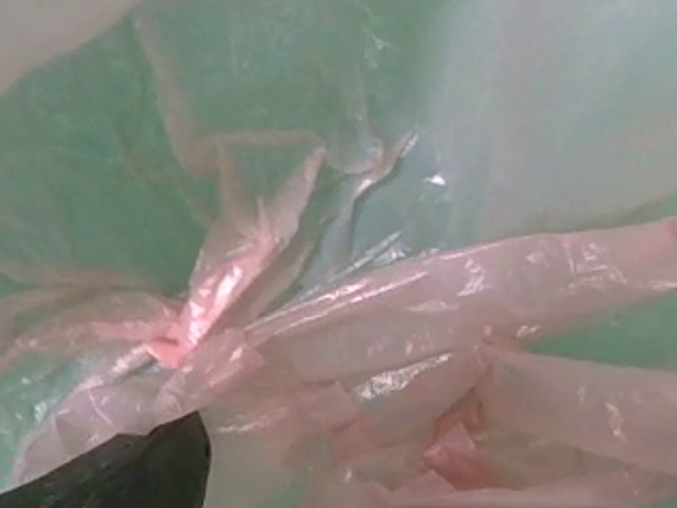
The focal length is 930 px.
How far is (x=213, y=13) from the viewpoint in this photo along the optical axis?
0.499ft

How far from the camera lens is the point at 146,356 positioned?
0.482ft

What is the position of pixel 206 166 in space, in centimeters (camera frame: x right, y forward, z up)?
(-2.0, 14.9, 1.3)

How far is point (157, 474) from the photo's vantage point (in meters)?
0.13

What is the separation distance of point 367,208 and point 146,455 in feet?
0.17

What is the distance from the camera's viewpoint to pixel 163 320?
14.9 cm

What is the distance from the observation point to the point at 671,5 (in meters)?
0.14

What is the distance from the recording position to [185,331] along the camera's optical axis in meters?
0.15

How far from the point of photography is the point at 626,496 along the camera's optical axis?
13.9 centimetres

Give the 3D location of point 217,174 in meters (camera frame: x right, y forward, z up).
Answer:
(-0.018, 0.149, 0.012)

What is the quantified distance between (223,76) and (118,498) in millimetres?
69

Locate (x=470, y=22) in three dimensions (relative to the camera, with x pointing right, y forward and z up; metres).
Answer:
(0.021, 0.147, 0.036)

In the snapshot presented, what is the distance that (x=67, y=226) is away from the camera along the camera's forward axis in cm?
15.3

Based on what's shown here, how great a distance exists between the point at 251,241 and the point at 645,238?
61 millimetres

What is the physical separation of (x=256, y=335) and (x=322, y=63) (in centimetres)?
4.4

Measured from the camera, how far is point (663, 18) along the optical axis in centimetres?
14.2

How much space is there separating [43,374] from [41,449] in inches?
0.47

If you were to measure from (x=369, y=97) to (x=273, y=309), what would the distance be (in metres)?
0.04
